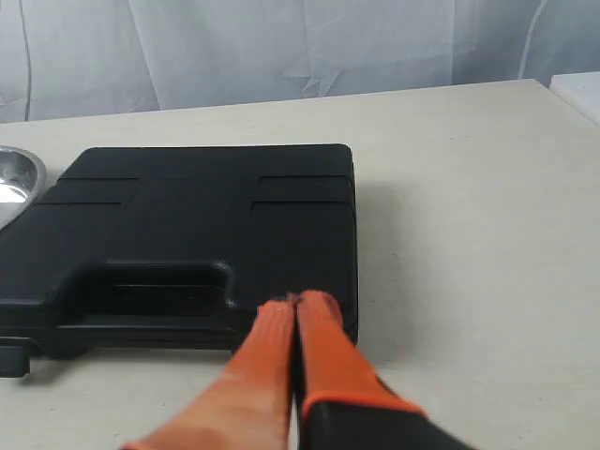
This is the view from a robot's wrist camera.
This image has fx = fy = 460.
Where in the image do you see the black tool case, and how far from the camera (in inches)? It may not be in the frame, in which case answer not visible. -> [197, 226], 13.5 inches
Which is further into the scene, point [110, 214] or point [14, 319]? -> point [110, 214]
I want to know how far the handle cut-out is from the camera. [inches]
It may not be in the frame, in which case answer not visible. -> approximately 13.0 inches
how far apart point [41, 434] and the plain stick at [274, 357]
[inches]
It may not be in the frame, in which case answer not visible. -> not visible
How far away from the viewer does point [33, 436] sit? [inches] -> approximately 11.1 inches
